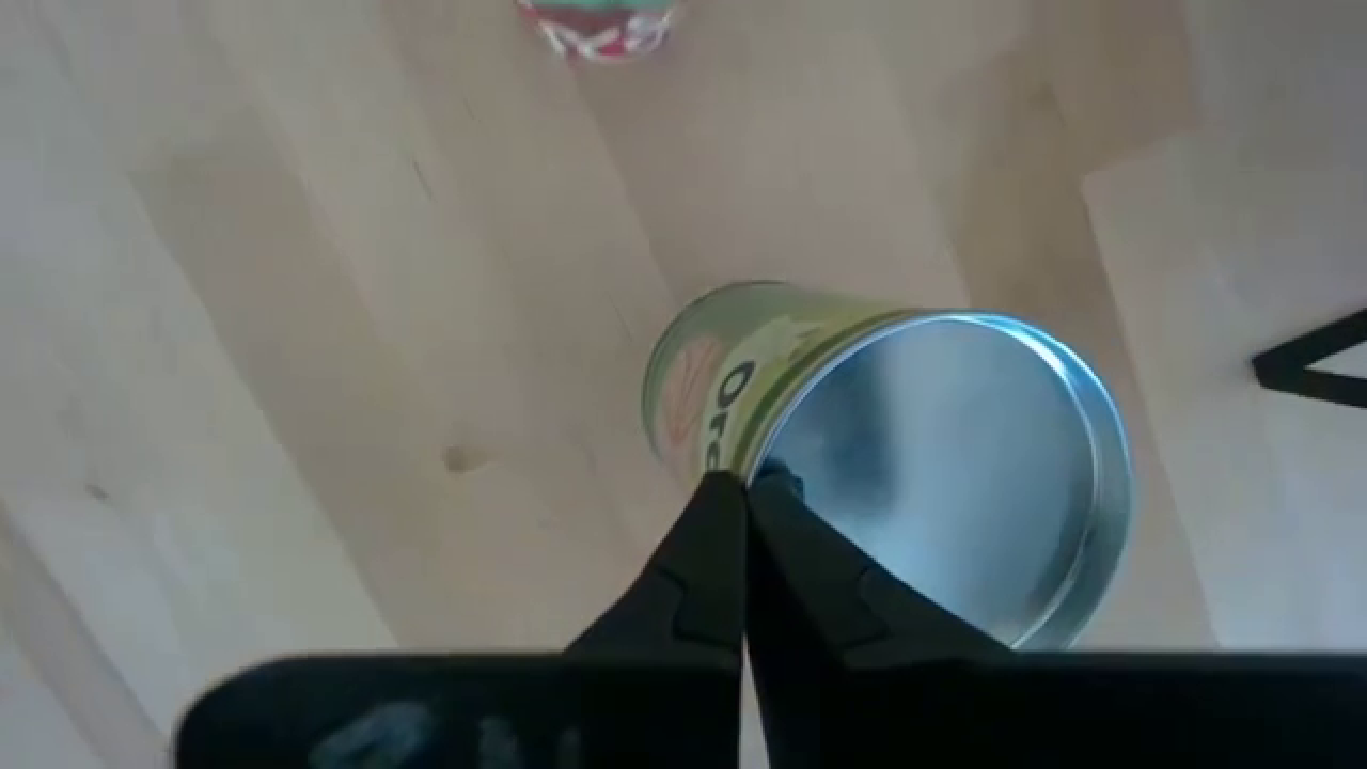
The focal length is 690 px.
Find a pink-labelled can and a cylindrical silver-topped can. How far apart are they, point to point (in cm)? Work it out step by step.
Pink-labelled can: pixel (582, 39), depth ≈ 20.9 cm
Cylindrical silver-topped can: pixel (936, 417), depth ≈ 12.4 cm
Difference in the image plane ≈ 13.4 cm
Depth difference = 20.9 - 12.4 = 8.5 cm
Total distance = sqrt(difference in the image plane^2 + depth difference^2) = sqrt(13.4^2 + 8.5^2) = 15.9 cm
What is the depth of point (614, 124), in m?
0.22
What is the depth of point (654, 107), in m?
0.21
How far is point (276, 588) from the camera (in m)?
0.24
